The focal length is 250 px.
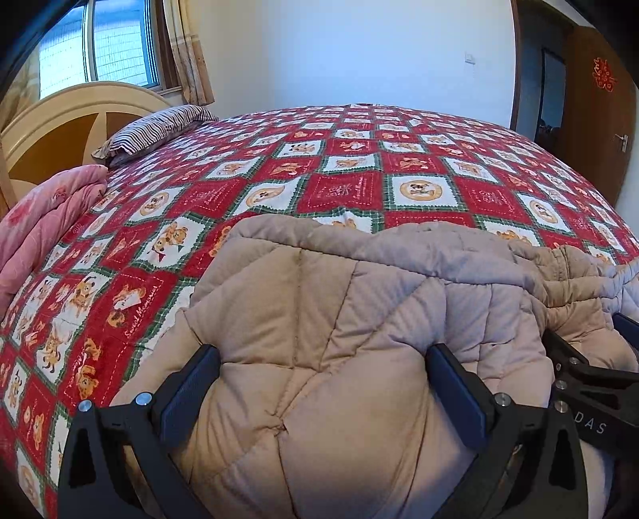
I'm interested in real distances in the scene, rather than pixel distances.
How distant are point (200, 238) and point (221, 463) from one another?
0.22 meters

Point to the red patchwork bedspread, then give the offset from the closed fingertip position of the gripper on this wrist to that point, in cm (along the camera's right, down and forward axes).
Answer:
[344, 188], offset (2.6, -13.7, 14.8)

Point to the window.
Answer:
(96, 52)

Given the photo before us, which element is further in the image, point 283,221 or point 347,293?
point 283,221

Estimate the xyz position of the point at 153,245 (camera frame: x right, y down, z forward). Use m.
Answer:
(-0.191, -0.033, 0.231)

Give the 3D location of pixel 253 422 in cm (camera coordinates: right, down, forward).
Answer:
(-2.5, 5.3, 7.5)

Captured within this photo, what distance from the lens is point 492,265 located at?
0.10 metres

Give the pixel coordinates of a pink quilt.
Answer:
[44,220]

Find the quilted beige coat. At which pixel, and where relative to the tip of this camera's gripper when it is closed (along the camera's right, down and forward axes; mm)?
(320, 319), offset (-1, -16, -30)

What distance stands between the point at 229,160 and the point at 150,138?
71.8cm

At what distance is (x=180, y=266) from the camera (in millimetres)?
208

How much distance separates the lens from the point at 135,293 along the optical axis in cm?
18.2

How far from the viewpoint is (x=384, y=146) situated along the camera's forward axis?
1.295ft

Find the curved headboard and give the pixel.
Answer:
(80,120)

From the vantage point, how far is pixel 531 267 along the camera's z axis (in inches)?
4.41

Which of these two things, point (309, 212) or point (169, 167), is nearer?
point (309, 212)

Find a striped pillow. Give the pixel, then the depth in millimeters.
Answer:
(156, 132), 739 millimeters

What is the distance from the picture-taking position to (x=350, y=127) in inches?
20.33

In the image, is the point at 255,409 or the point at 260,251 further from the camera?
the point at 260,251

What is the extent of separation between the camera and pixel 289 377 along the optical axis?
0.292 ft

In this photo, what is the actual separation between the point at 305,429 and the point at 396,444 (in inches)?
1.28

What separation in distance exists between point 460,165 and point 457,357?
1.126 feet

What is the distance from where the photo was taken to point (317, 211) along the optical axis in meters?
0.25
